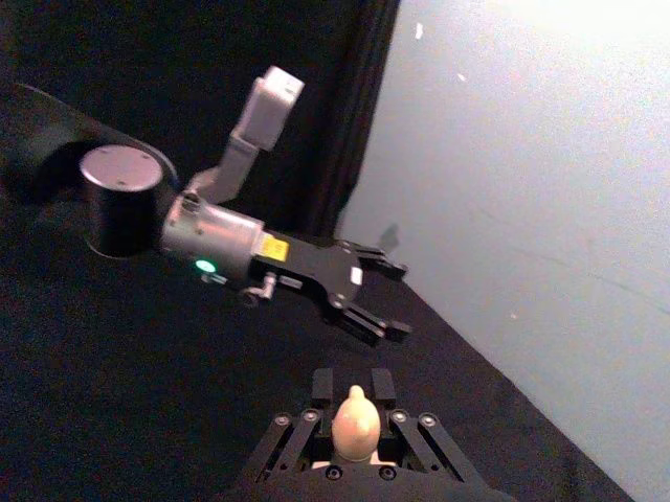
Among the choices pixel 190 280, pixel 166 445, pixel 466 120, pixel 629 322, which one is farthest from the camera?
pixel 466 120

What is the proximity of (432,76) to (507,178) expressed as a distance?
295 mm

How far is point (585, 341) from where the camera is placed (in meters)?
0.467

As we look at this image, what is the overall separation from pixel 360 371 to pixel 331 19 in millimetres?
761

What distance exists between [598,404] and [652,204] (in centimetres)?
22.2

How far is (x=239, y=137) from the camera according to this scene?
0.278 metres

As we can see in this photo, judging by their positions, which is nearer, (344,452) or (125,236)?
(344,452)

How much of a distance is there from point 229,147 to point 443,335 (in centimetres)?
45.0

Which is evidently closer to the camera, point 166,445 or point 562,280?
point 166,445

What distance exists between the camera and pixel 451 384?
0.498 metres

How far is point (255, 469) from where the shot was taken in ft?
0.356

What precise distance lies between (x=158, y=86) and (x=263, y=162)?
0.856 feet

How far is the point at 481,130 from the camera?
2.128 feet

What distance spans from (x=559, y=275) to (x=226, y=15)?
758 millimetres

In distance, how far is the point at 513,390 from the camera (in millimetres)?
522

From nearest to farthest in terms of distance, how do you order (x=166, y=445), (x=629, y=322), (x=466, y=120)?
(x=166, y=445) → (x=629, y=322) → (x=466, y=120)

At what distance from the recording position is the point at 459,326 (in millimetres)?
644

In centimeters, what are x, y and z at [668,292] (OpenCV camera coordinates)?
(33.0, 4.0, 40.1)

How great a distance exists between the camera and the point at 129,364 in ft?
1.257

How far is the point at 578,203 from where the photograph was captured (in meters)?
0.493

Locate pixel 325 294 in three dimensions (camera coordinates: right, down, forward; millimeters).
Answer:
(-7, 37, 350)

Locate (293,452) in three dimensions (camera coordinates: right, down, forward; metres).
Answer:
(-0.011, 0.056, 0.115)

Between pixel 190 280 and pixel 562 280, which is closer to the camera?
pixel 562 280
